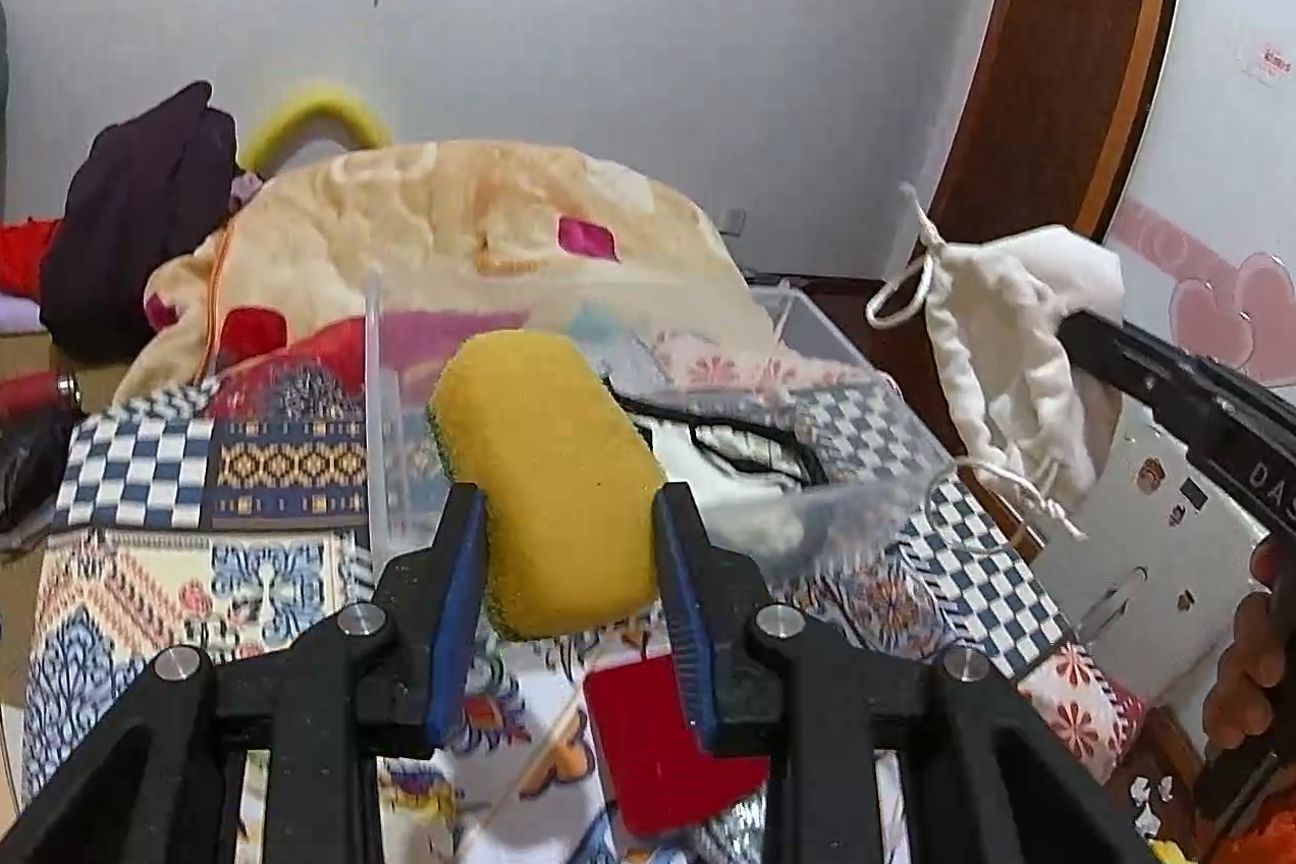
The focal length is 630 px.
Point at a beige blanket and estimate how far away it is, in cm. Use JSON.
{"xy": [439, 212], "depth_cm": 79.1}
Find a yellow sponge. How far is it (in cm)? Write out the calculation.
Position in the image: (524, 424)
Edge pixels: (485, 497), (647, 447)
Size in pixels = √((647 − 485)² + (497 − 447)²) = 170 px
Actual size ≈ 3.4 cm
Depth = focal length × actual size / size in pixels = 630 × 3.4 / 170 = 12.6 cm
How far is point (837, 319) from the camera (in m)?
2.183
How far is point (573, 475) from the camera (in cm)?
11.6
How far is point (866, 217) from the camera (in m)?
2.195
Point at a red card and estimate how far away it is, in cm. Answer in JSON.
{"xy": [665, 783], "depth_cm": 16.8}
